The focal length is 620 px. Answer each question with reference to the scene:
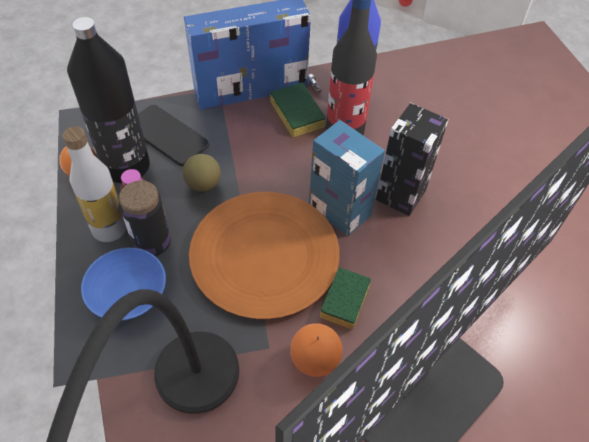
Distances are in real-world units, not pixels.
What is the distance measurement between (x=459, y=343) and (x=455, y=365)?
0.118 ft

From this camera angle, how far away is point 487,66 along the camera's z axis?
1.33 meters

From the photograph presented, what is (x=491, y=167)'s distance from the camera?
1.17 metres

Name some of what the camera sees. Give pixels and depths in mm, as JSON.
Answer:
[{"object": "sponge", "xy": [345, 297], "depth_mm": 968}, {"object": "box", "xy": [344, 176], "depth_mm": 961}, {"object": "bowl", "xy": [121, 279], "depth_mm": 1002}, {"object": "monitor", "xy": [438, 328], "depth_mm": 635}]

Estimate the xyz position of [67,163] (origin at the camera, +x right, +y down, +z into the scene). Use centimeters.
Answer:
(-39.7, -10.1, 108.2)

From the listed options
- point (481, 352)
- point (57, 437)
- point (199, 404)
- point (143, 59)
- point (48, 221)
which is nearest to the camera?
point (57, 437)

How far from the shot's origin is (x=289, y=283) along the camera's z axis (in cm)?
100.6

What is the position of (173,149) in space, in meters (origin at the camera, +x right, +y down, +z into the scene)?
(-0.227, -0.133, 1.161)

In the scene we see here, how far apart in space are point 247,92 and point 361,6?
341mm

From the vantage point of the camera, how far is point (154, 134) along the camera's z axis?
1182 millimetres

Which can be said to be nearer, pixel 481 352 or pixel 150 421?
pixel 150 421

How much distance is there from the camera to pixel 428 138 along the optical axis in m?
0.95

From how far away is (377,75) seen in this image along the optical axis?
130.7 cm

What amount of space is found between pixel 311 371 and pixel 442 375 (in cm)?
19.8

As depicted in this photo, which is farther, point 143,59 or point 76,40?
point 143,59

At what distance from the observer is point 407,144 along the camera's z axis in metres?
0.97

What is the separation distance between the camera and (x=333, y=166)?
38.02 inches

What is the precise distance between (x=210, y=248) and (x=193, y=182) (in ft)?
0.41
